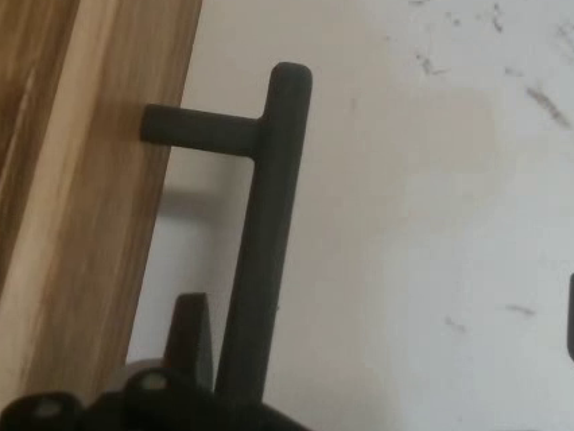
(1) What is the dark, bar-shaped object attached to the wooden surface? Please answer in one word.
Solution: Handle
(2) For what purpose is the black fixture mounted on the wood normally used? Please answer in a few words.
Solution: Pulling something open or closed
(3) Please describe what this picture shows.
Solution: The picture shows a black bar handle attached to a brown wooden surface, with a pale, marked surface behind it and dark gripper parts at the bottom edge.
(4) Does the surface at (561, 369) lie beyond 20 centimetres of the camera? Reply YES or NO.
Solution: YES
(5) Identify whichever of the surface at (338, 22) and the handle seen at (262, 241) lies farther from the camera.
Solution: Of the pair the surface at (338, 22) and the handle seen at (262, 241), the one farther out is the surface at (338, 22).
